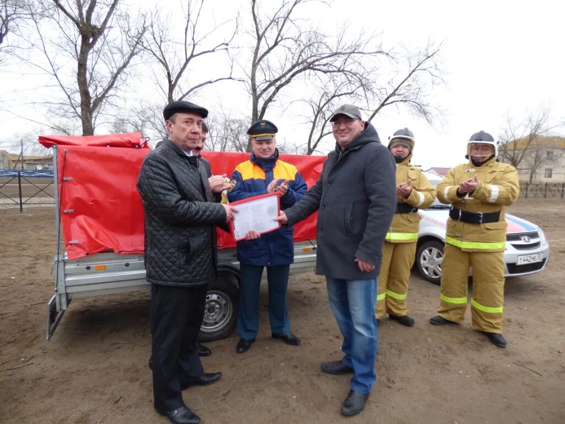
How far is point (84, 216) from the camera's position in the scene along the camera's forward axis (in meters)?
3.14

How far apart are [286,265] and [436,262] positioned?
3367 millimetres

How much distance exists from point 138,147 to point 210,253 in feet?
4.95

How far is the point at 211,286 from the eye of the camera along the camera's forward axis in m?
3.59

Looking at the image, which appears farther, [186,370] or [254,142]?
[254,142]

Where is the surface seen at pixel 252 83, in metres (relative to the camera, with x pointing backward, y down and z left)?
(-13.56, -4.99, 1.14)

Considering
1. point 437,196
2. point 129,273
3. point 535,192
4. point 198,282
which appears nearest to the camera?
point 198,282

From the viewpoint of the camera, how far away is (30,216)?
1294 centimetres

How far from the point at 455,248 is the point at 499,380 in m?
1.41

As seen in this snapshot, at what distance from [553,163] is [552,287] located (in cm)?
6260

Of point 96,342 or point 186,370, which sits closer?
point 186,370

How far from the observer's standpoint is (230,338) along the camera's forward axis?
3760mm

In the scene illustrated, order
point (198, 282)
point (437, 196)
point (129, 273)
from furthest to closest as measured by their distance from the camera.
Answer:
1. point (437, 196)
2. point (129, 273)
3. point (198, 282)

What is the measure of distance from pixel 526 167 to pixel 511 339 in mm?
54579

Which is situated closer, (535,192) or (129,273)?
(129,273)

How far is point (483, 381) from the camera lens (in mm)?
3037

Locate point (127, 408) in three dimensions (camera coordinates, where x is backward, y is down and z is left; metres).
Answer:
(-2.64, 1.48, 1.17)

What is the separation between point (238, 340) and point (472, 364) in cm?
231

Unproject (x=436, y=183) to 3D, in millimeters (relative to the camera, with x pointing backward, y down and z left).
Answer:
(-7762, -643, -3409)

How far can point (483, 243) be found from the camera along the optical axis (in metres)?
3.73

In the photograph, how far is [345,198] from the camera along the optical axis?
267 centimetres

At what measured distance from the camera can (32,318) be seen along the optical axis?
4.25m

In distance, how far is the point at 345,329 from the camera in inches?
118
